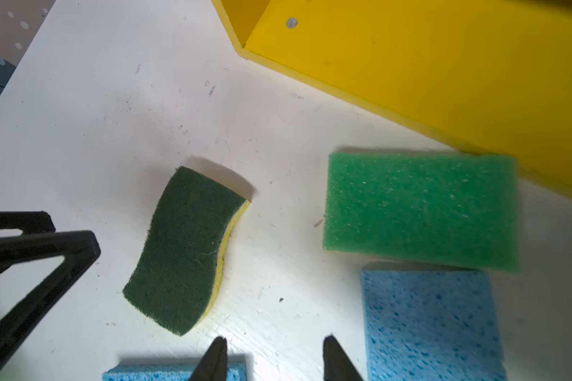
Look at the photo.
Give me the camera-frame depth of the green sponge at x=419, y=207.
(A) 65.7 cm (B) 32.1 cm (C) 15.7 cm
(C)
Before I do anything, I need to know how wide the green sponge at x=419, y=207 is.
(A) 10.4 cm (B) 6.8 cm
(B)
